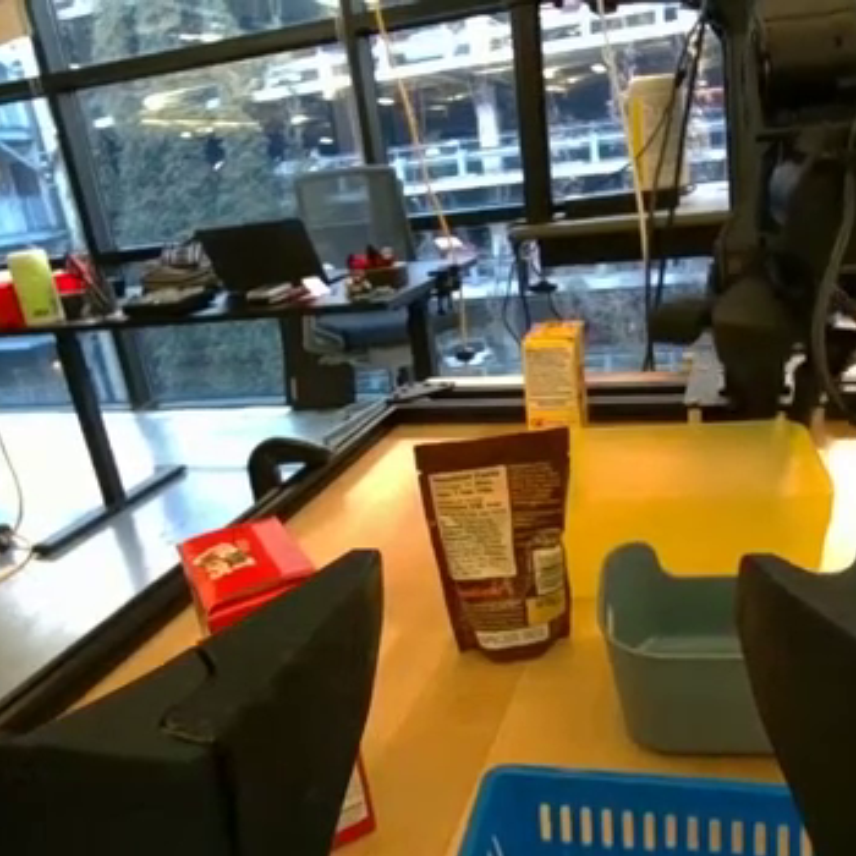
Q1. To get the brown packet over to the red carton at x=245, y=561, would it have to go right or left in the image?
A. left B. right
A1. A

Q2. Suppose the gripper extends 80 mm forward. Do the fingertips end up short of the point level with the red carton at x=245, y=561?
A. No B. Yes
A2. B

